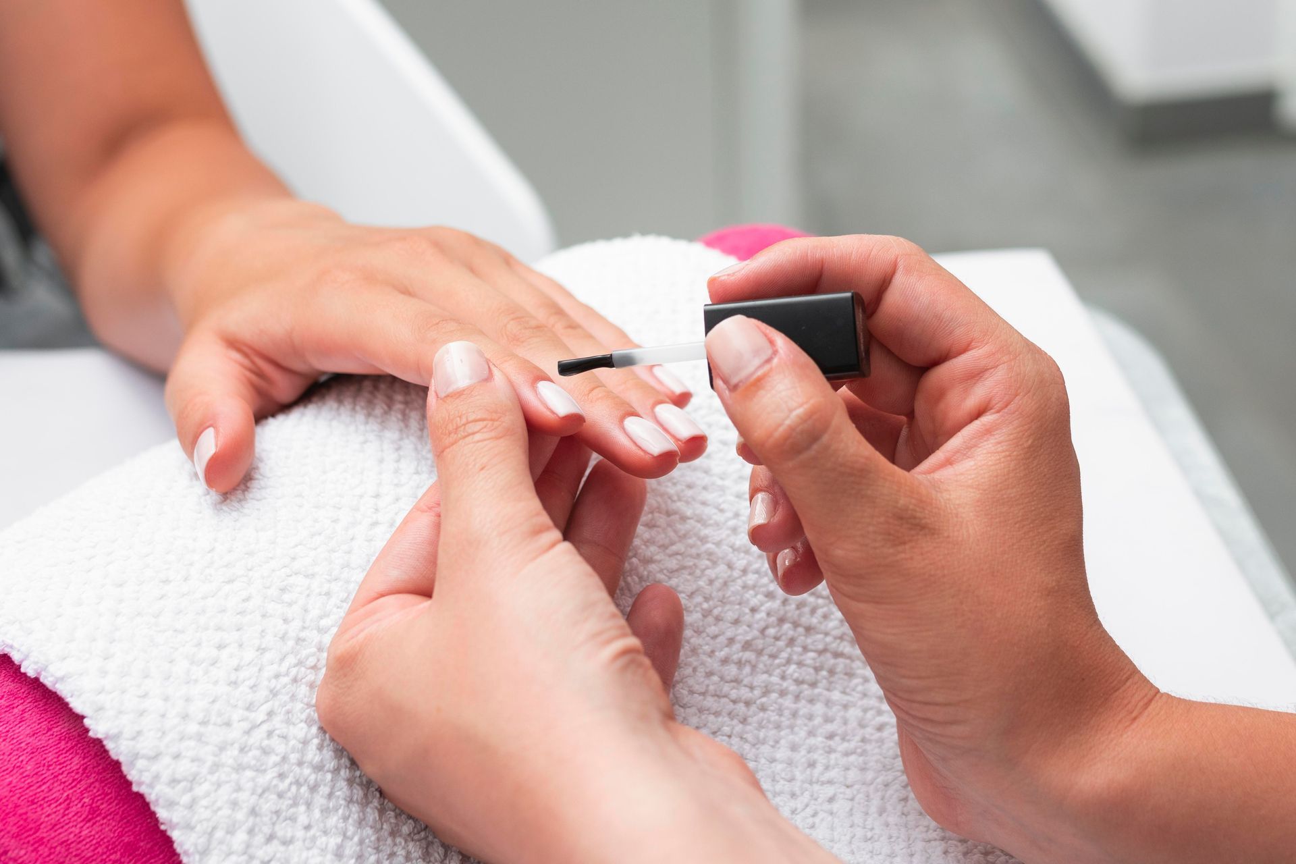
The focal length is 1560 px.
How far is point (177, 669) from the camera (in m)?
0.355
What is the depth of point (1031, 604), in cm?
34.9
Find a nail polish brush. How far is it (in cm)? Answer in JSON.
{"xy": [784, 315], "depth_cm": 36.5}
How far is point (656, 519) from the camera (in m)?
0.412
